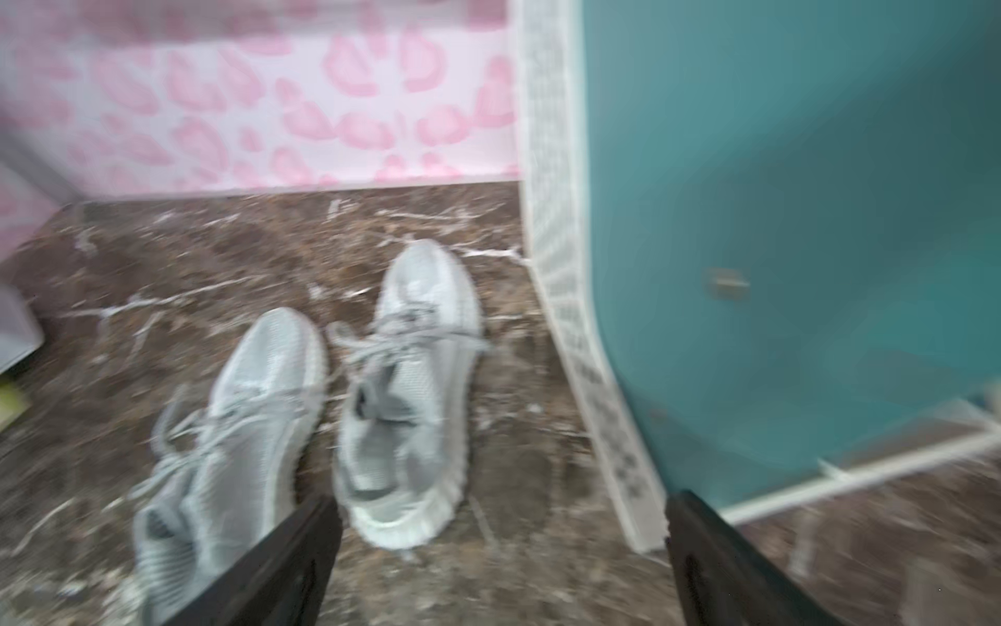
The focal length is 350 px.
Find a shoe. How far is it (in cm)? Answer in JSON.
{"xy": [401, 437], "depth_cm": 23.6}
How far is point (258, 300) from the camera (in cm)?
40.0
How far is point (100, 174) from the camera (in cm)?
56.8
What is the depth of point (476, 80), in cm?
42.0
